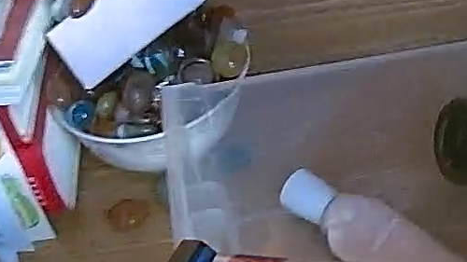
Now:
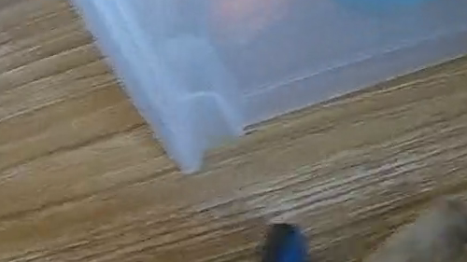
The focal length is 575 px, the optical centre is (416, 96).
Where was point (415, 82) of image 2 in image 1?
out of view
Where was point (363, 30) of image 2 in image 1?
out of view
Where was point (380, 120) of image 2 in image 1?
out of view
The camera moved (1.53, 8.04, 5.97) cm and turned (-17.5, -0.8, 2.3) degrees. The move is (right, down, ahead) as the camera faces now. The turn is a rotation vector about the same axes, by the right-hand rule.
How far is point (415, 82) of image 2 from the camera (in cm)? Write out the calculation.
Same point in image 1: out of view, so can't triangulate
Depth ≈ 15.5 cm
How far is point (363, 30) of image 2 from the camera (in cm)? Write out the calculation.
Same point in image 1: out of view, so can't triangulate
Depth ≈ 12.9 cm
